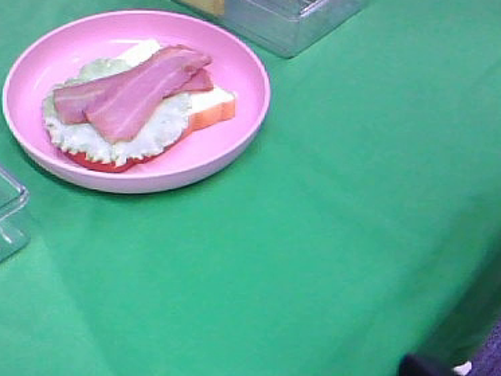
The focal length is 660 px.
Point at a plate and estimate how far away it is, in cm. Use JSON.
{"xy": [61, 53], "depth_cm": 57.4}
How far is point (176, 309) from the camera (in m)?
0.427
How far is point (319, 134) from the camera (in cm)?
53.5
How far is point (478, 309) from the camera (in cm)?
54.0
